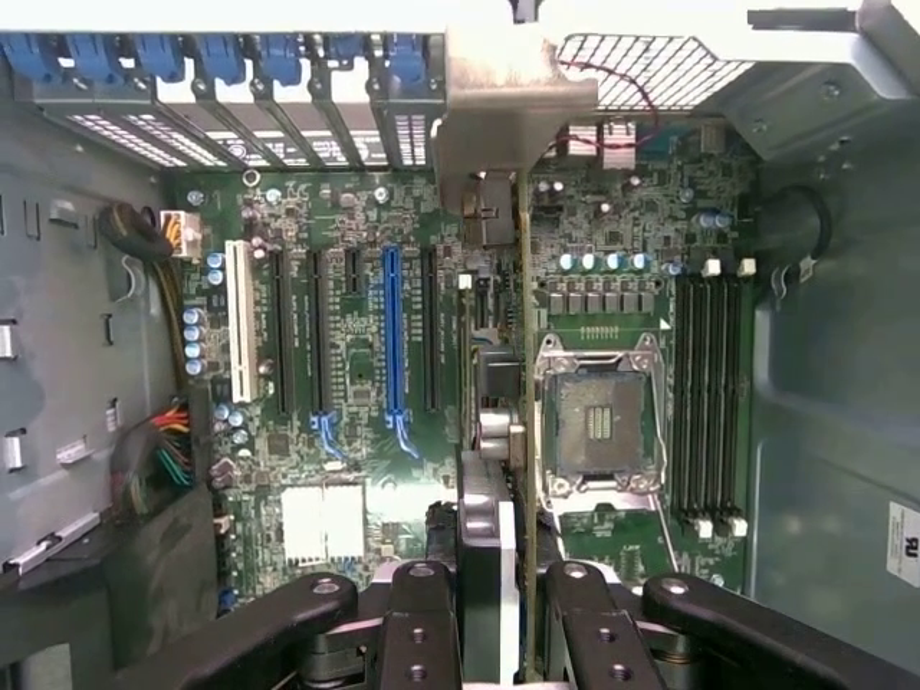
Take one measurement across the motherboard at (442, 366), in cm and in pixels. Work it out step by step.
Real size ≈ 31.5 cm
Edges: (190, 373), (749, 359)
Size in pixels = sqrt((749 - 190)^2 + (373 - 359)^2) = 559 px
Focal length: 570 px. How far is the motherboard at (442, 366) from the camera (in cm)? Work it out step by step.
Depth = focal length * real size / size in pixels = 570 * 31.5 / 559 = 32.1 cm
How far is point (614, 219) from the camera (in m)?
0.316
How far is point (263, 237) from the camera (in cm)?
30.7
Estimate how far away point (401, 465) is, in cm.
32.0
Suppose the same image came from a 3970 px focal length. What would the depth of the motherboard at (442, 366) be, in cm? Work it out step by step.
Depth = focal length * real size / size in pixels = 3970 * 31.5 / 559 = 223.7 cm
